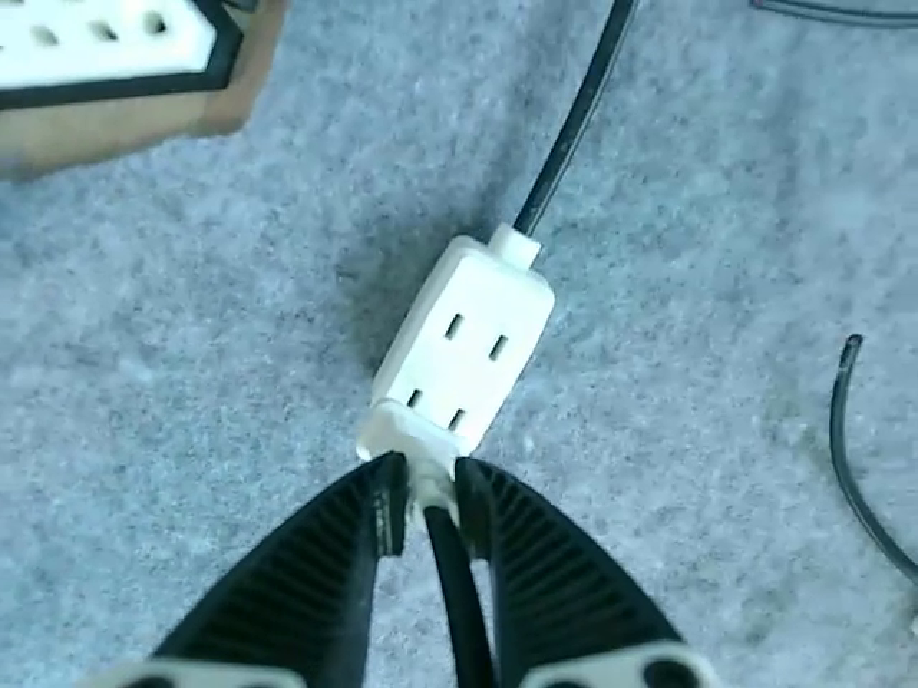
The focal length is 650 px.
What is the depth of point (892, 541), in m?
0.217
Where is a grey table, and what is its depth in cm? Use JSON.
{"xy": [717, 430], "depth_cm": 19.0}
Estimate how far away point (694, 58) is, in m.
0.149
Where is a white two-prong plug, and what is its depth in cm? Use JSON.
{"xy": [409, 436], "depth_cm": 14.5}
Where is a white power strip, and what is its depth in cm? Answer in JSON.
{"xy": [86, 40], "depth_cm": 12.0}
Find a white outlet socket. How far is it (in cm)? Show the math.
Location: (462, 351)
Opposite edges: (424, 417), (521, 235)
Size in the image = √((521 − 424)² + (417 − 235)²) = 206 px
True size ≈ 4.8 cm
Distance = focal length × true size ÷ size in the image = 650 × 4.8 ÷ 206 = 15.1 cm
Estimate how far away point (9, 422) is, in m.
0.158
